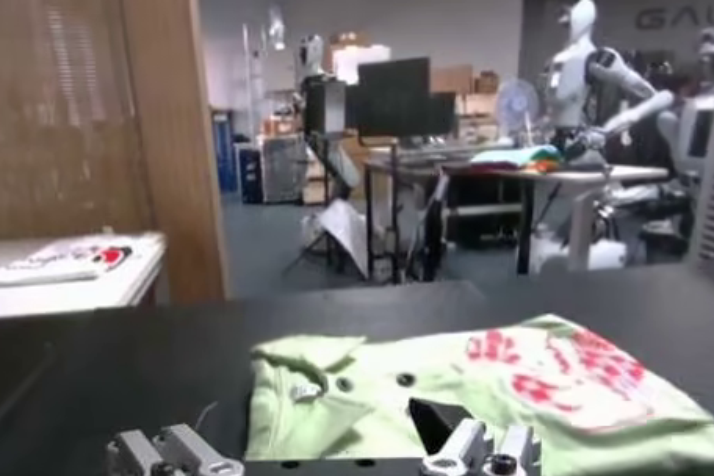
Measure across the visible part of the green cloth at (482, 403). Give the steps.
Actual size ≈ 30.2 cm
Endpoints: (254, 388), (713, 419)
Size in pixels = √((713 - 254)² + (419 - 388)²) = 460 px
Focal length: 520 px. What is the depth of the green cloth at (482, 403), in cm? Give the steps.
Depth = focal length × actual size / size in pixels = 520 × 30.2 / 460 = 34.1 cm
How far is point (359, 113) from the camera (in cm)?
233.1
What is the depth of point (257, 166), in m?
6.799
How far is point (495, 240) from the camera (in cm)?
406.5
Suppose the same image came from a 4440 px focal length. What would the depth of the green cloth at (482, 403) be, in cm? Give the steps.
Depth = focal length × actual size / size in pixels = 4440 × 30.2 / 460 = 291.5 cm
